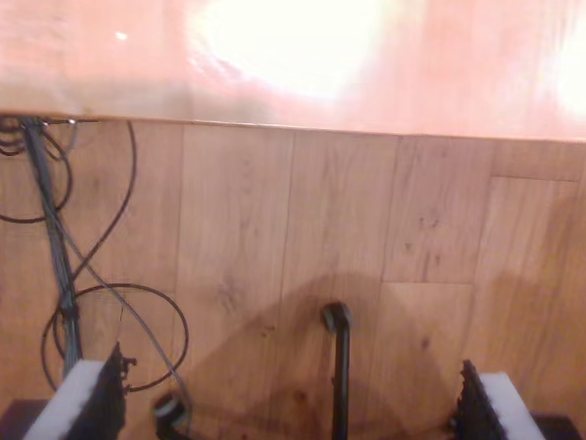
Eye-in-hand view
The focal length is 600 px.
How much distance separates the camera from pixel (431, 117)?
about 25 centimeters
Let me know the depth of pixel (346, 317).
about 67 centimeters
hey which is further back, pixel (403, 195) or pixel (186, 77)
pixel (403, 195)
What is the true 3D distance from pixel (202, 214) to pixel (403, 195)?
about 22 centimeters
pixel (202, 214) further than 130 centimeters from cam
no
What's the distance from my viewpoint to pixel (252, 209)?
about 65 centimeters
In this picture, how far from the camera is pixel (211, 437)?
about 70 centimeters
